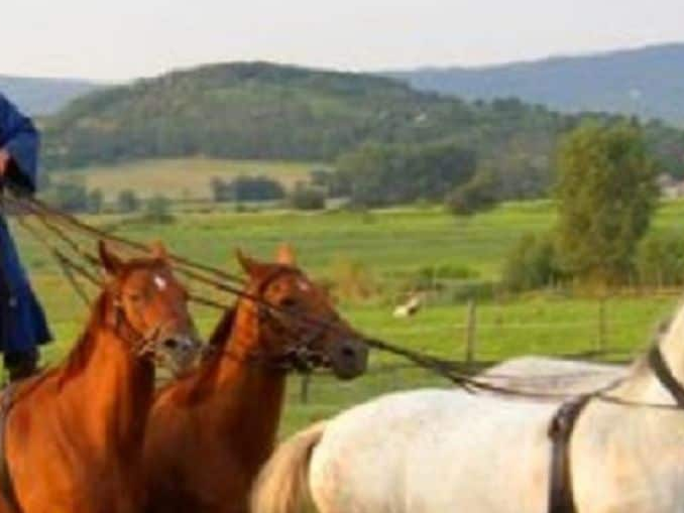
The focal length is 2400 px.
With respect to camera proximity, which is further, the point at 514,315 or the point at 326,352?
the point at 514,315

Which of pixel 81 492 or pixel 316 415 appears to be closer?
pixel 81 492

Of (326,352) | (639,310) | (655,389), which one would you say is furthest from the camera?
(639,310)

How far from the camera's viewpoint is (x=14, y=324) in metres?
12.1

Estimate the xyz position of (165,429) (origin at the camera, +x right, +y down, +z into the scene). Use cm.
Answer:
(-81, 80, 1099)

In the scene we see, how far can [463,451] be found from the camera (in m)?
9.55

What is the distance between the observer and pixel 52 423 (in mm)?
10501

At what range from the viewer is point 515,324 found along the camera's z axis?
51.9 meters

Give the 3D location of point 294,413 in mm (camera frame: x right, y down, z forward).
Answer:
(-565, 1856, 28207)

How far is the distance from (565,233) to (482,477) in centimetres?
6493

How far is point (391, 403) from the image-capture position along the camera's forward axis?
33.1 feet

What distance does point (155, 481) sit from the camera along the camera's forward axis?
10902mm

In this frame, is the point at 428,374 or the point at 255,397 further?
the point at 428,374

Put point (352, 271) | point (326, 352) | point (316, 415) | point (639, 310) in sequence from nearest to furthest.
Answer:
point (326, 352) → point (316, 415) → point (639, 310) → point (352, 271)

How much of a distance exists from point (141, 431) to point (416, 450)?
1363mm

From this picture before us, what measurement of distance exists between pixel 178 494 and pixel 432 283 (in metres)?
58.6

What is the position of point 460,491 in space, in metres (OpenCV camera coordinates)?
(0.47, 0.93, 9.47)

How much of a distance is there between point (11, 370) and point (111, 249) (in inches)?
82.4

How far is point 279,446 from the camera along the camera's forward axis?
10.5 meters

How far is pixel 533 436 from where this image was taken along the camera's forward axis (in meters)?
9.33

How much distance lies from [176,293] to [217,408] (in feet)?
3.09

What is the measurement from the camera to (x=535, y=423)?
9.40 m

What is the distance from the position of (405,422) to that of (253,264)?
1.56 meters
